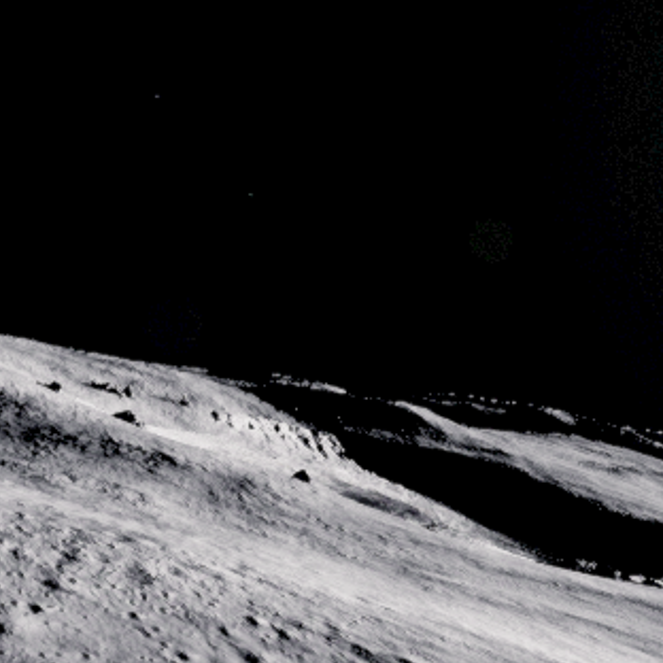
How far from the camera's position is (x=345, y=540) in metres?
52.6

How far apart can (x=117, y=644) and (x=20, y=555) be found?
593cm

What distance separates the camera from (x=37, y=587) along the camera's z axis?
17.0 metres

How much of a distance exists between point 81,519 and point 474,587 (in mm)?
25857

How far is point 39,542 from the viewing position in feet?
69.3

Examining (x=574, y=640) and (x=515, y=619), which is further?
(x=515, y=619)

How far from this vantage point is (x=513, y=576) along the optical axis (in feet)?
169

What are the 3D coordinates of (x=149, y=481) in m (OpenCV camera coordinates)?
(-15.23, 12.58, 59.49)

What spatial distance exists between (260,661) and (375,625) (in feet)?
22.1

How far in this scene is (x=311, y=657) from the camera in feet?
54.6

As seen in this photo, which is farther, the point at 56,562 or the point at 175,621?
the point at 56,562

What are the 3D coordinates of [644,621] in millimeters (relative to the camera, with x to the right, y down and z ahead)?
(20464, 18744, 45092)

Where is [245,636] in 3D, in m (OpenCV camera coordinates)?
(-2.01, 7.27, 17.05)

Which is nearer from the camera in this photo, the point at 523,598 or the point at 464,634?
the point at 464,634

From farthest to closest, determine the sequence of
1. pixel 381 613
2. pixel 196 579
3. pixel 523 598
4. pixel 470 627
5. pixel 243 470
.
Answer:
pixel 243 470 > pixel 523 598 > pixel 470 627 > pixel 381 613 > pixel 196 579

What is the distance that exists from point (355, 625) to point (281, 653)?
484 cm

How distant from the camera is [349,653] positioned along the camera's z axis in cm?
1761

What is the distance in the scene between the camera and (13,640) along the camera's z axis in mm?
13791

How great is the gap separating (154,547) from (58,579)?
8130 millimetres

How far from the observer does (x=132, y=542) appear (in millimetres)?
25499

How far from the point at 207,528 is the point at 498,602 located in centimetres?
1881

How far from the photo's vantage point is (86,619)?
1573 cm

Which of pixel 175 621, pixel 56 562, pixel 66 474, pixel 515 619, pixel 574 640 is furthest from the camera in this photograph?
pixel 66 474
